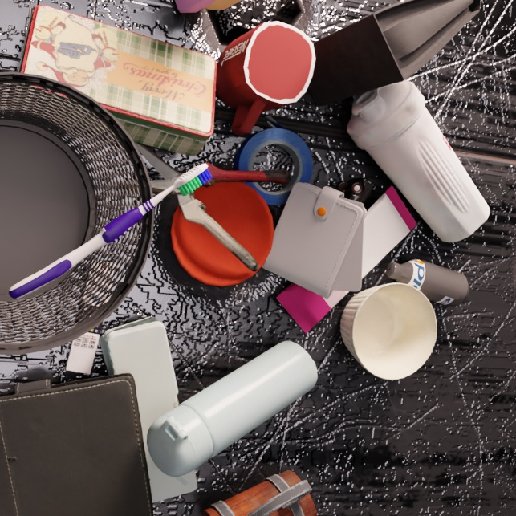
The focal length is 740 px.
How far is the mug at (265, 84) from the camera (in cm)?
81.6
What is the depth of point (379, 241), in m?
0.887
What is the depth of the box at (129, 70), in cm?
77.1
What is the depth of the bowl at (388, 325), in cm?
89.9
